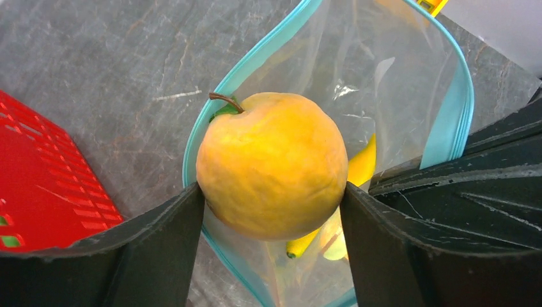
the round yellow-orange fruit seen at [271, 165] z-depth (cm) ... 11
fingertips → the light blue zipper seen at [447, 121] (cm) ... 9
